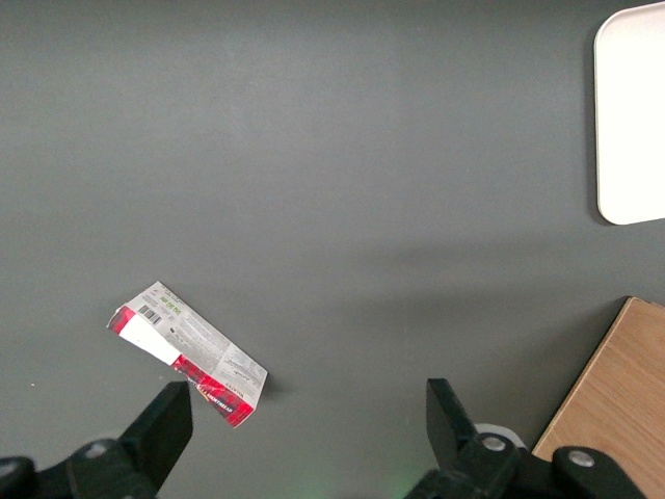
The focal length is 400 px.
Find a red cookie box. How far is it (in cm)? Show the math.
Location: (188, 355)
Opposite edges: (128, 301), (257, 403)
Size in pixels = √((257 − 128)² + (403 − 301)²) = 164 px
Physical size ≈ 21.3 cm
Distance = focal length × physical size / size in pixels = 400 × 21.3 / 164 = 52.0 cm
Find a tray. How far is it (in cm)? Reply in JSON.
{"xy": [633, 115], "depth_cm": 51.6}
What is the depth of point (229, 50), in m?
0.508
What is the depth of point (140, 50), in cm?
51.0
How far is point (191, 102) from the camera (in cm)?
52.4
